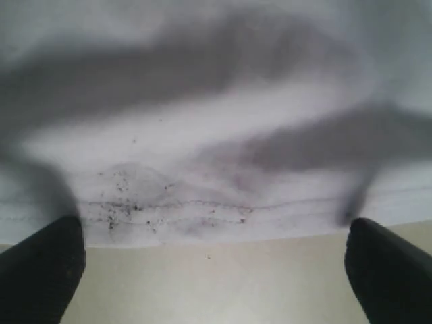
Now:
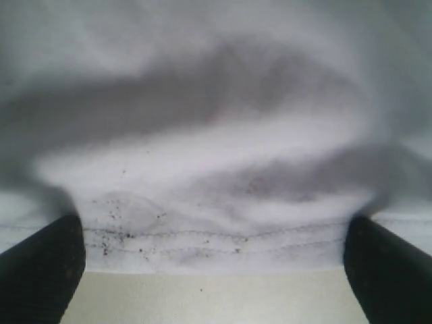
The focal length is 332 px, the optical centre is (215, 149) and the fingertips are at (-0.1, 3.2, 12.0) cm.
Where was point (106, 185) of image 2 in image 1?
[114, 157]
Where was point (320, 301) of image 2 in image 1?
[321, 260]
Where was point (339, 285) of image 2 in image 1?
[339, 245]
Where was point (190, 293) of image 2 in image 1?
[197, 259]
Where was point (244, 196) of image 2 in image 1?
[249, 166]
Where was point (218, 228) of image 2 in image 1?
[224, 198]
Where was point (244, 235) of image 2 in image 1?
[249, 206]
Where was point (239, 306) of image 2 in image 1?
[247, 268]
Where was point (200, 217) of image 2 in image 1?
[207, 187]
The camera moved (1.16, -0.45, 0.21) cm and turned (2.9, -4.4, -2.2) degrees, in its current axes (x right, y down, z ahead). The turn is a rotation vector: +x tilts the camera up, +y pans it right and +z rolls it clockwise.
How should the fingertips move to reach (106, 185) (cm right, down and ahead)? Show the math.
Same point in image 1: (114, 157)
Lens distortion: small
Without the rotation = (114, 157) rotated by (-2.9, 4.4, 2.2) degrees = (141, 170)
Parallax in x = 141 - 106 = 35 px
Pixels from centre = 141 - 215 = -74 px
Depth = (focal length * move right - pixels from centre * move ahead) / parallax = (332 * 1.16 - (-74) * 0.21) / 35 = (385.12 - (-15.54)) / 35 = 400.66 / 35 = 11.4 cm
Right of the camera = (x - centre x) * depth / focal length = (106 - 215) * 11.4 / 332 = -3.7 cm
Down from the camera = (y - centre y) * depth / focal length = (185 - 149) * 11.4 / 332 = 1.2 cm
From the fingertips = (right, down, depth) - fingertips = (-3.7, 1.2, 11.4) - (-0.1, 3.2, 12.0) = (-3.6, -2.0, -0.6) cm
Between the fingers? no
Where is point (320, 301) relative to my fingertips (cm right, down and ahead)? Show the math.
Same point in image 1: (321, 260)
Lens distortion: small
Without the rotation = (321, 260) rotated by (-2.9, 4.4, 2.2) degrees = (347, 287)
Parallax in x = 347 - 320 = 27 px
Pixels from centre = 347 - 215 = 132 px
Depth = (focal length * move right - pixels from centre * move ahead) / parallax = (332 * 1.16 - 132 * 0.21) / 27 = (385.12 - 27.72) / 27 = 357.4 / 27 = 13.2 cm
Right of the camera = (x - centre x) * depth / focal length = (320 - 215) * 13.2 / 332 = 4.2 cm
Down from the camera = (y - centre y) * depth / focal length = (301 - 149) * 13.2 / 332 = 6.0 cm
From the fingertips = (right, down, depth) - fingertips = (4.2, 6.0, 13.2) - (-0.1, 3.2, 12.0) = (4.3, 2.8, 1.2) cm
Between the fingers? no
